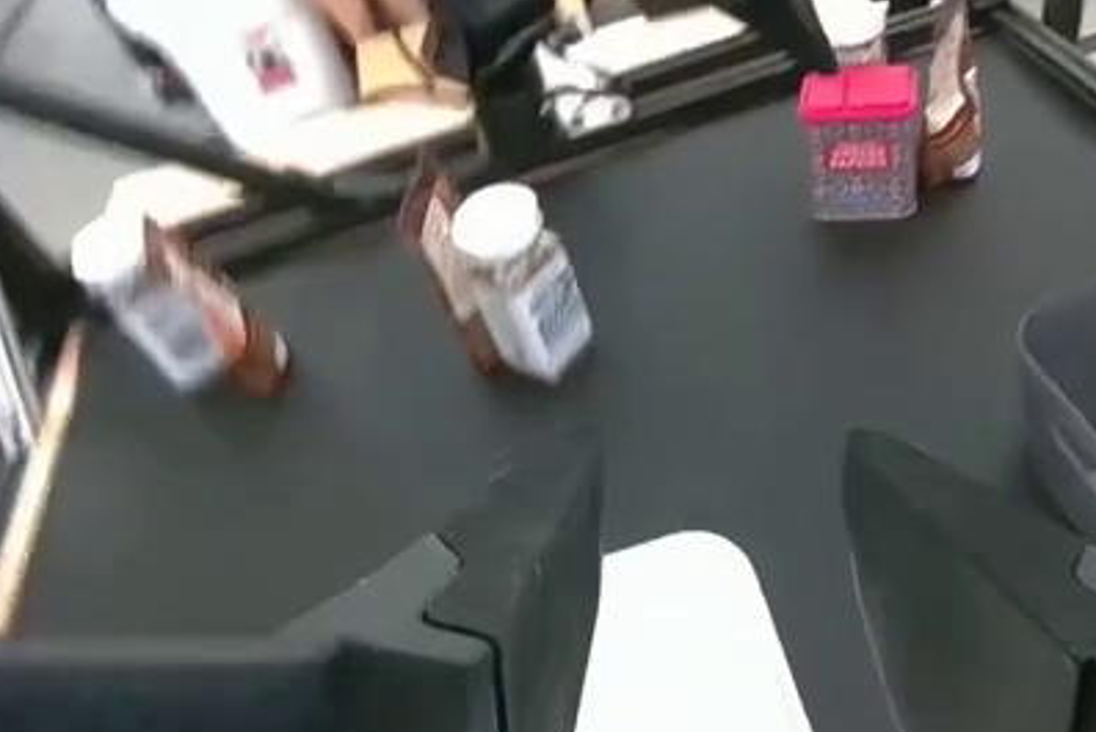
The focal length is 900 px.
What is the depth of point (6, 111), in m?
0.542
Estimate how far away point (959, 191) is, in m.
0.560
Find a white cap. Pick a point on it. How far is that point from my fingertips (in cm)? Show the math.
Where the fingertips would meet: at (735, 454), depth ≈ 10.9 cm
White cap: at (498, 219), depth ≈ 45.9 cm
Ahead = object depth - fingertip depth = 45.9 - 10.9 = 35.0 cm
Right of the fingertips ≈ -8.7 cm
Down from the fingertips ≈ -6.1 cm
Distance = √(ahead² + right² + down²) = √(35.0² + (-8.7)² + (-6.1)²) = 36.6 cm
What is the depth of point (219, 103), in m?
2.305
